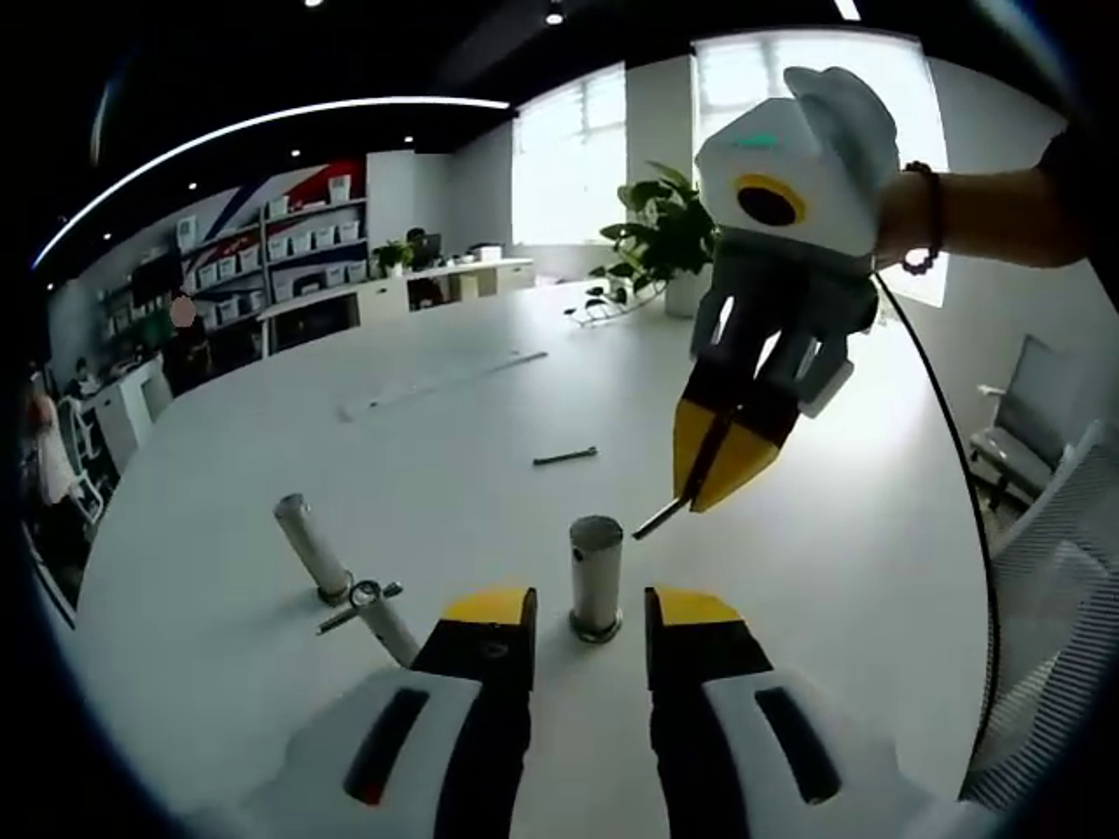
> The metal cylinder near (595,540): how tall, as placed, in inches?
approx. 2.6 inches
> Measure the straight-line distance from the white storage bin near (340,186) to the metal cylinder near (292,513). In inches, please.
approx. 212.2 inches
